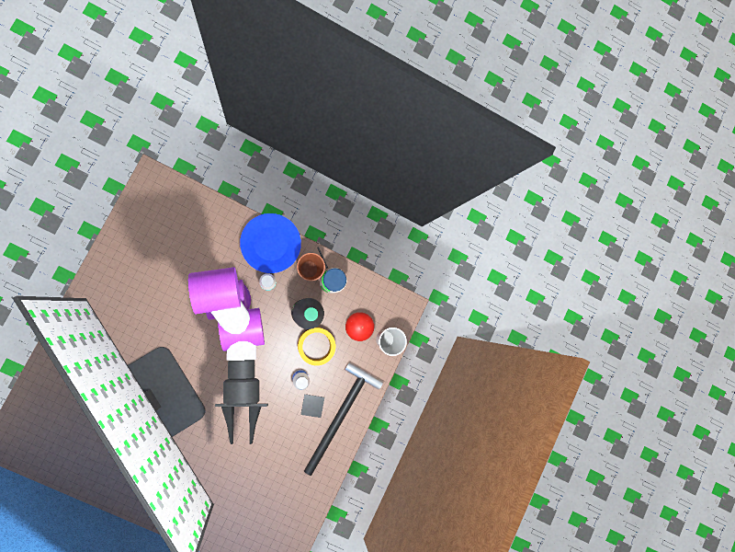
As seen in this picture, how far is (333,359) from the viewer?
5.068 feet

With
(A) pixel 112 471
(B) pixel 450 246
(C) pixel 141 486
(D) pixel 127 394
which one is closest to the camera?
(C) pixel 141 486

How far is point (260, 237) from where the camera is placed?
1527 mm

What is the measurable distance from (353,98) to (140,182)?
1.990ft

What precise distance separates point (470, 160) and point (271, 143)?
1011 millimetres

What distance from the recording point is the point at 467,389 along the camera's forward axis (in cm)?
197.1

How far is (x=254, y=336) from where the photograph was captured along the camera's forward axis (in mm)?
1272

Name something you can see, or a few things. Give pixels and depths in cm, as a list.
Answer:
- cup (391, 341): 156.8 cm
- bottle (267, 281): 143.7 cm
- monitor (130, 412): 119.0 cm

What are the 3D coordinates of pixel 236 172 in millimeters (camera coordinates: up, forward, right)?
(414, 2240, -524)

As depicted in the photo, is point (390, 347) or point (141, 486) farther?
point (390, 347)

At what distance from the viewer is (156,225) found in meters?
1.490

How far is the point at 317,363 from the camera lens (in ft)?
4.886

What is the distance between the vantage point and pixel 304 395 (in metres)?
1.522

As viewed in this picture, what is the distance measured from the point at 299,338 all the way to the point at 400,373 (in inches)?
35.02

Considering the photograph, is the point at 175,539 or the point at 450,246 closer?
the point at 175,539

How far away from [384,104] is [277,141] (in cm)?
85.2

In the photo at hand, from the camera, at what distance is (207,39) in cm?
151.3

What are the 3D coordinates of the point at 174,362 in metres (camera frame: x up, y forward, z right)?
(-0.228, 1.469, -0.508)
